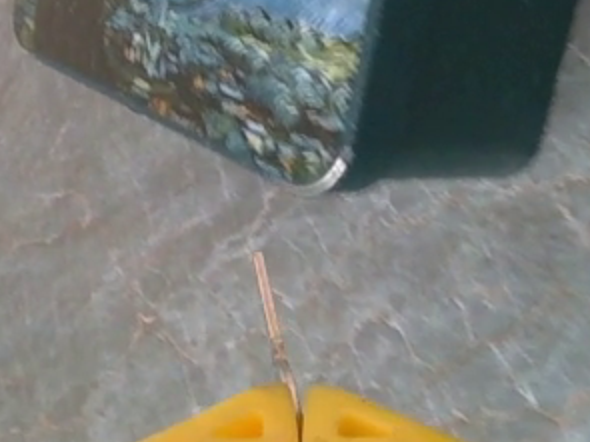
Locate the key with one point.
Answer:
(269, 309)

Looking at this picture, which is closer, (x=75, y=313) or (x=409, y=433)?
(x=409, y=433)

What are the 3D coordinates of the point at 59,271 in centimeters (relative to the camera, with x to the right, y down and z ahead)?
(-12.5, 2.6, 42.2)

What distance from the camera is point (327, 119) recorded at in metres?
0.157

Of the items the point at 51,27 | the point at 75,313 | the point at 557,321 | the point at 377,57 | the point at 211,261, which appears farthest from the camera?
the point at 75,313

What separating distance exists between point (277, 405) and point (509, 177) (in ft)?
0.466

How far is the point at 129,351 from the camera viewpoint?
0.370 meters

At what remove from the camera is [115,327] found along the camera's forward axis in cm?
37.9

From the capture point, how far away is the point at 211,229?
12.44 inches

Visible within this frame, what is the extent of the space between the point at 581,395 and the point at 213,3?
13.4 centimetres

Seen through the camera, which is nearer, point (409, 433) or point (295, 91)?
point (409, 433)

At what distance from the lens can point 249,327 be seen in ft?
0.988

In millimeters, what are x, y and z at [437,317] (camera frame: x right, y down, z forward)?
(42, 28, 234)

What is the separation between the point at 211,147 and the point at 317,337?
0.107 meters

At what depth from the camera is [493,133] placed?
0.613 ft

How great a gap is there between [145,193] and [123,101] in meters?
0.138

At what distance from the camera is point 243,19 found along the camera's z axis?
0.175m

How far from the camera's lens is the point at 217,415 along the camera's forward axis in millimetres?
86
